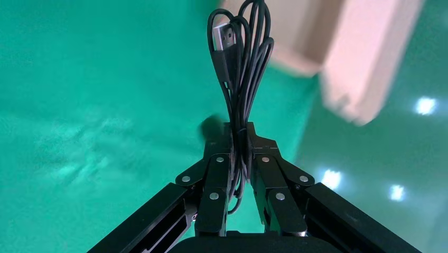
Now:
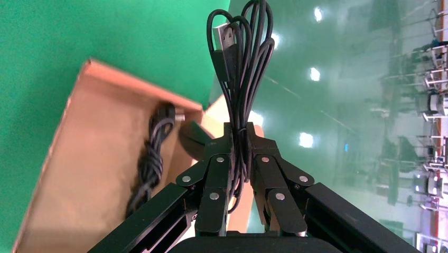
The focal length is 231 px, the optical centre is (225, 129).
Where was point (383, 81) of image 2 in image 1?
out of view
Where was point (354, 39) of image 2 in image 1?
out of view
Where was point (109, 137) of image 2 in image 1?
out of view
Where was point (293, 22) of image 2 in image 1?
out of view
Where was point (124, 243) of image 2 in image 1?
on the gripper
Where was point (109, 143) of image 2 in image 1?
out of view
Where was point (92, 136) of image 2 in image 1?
out of view
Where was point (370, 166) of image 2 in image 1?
out of view
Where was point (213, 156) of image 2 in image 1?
on the gripper
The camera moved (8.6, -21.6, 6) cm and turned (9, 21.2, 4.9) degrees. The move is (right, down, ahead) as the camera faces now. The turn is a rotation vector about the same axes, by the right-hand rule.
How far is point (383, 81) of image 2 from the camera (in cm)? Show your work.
In image 1: out of view, so can't triangulate
Depth ≈ 270.6 cm
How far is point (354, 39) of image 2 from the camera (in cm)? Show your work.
In image 1: out of view, so can't triangulate
Depth ≈ 225.9 cm
